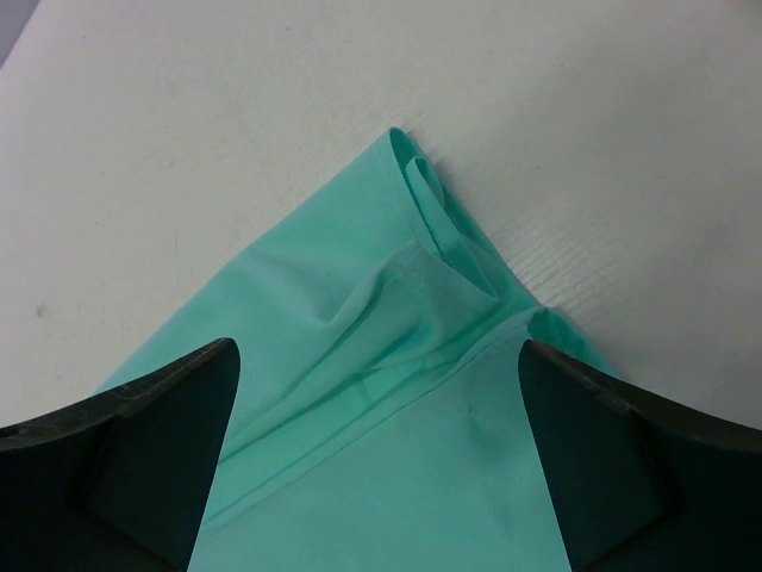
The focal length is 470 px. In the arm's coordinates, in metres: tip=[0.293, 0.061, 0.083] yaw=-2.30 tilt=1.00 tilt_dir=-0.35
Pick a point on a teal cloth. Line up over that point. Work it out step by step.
Teal cloth: pixel (379, 452)
Spot straight below the gripper: (449, 330)
Gap right in the image ≈ -0.045 m
Gap up in the image ≈ -0.065 m
Image right, in the arm's axes = (cos(yaw), sin(yaw)) = (cos(-2.30), sin(-2.30)) = (-0.666, -0.746)
Image up, in the arm's axes = (-sin(yaw), cos(yaw)) = (0.746, -0.666)
Move = gap right × image right + gap up × image up = -0.045 × (-0.666, -0.746) + (-0.065) × (0.746, -0.666) = (-0.019, 0.077) m
New position = tip + move = (0.293, 0.061) + (-0.019, 0.077) = (0.274, 0.138) m
Length of the move = √((-0.019)² + 0.077²) = 0.079 m
Already lined up (within 0.02 m)? 0.079 ≥ 0.02, so no
